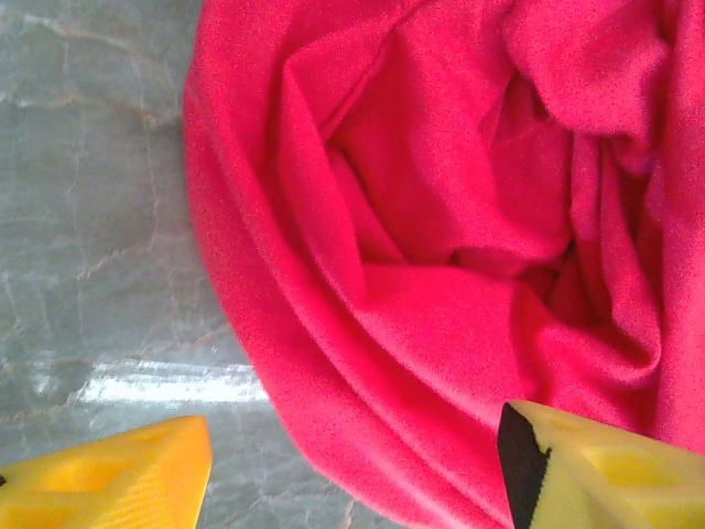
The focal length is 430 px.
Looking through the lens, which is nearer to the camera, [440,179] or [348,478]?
[440,179]

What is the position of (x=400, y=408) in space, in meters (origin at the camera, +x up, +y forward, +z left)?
(-0.044, 0.132, -0.016)

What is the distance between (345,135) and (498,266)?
6.2 cm

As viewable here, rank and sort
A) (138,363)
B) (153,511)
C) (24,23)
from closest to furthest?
(153,511) < (24,23) < (138,363)

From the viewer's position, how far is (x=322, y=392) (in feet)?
0.469

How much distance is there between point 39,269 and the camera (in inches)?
5.04

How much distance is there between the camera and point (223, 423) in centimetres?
16.1

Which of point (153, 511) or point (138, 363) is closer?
point (153, 511)

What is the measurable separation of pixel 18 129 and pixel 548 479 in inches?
5.91

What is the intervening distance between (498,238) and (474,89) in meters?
0.043

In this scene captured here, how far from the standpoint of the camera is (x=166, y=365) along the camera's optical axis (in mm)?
148

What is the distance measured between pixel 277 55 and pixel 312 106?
1.6 cm

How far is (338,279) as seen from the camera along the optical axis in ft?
0.391

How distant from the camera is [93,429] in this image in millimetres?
145

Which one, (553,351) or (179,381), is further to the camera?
(179,381)

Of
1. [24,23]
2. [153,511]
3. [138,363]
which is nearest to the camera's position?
[153,511]

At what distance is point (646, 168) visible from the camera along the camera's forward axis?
4.70 inches

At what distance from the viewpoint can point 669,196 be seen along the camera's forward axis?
0.361 ft

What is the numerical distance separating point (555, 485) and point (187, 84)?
131mm

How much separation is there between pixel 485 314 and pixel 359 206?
4.9cm

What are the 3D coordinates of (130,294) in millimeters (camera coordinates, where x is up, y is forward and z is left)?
(-9, 138, 69)

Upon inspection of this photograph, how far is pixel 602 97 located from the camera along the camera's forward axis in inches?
4.47

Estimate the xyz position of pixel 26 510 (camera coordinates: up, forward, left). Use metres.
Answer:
(-0.033, 0.058, 0.043)
